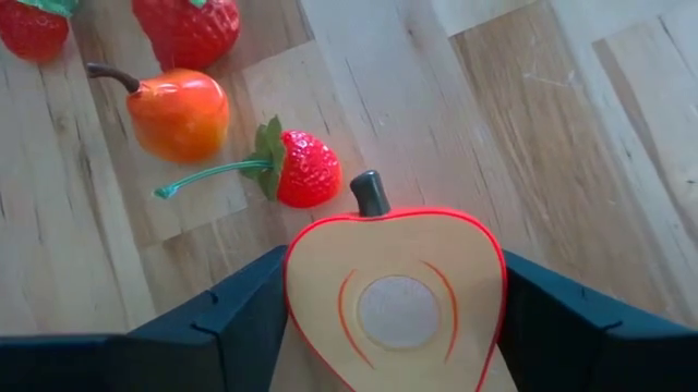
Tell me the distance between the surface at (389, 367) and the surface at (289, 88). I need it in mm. 97 mm
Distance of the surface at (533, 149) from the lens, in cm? 11.8 cm
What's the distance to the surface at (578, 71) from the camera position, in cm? 12.0 cm
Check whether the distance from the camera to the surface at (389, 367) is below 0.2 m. yep
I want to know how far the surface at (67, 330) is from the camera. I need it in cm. 12.4 cm
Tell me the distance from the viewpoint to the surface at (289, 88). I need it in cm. 12.8 cm
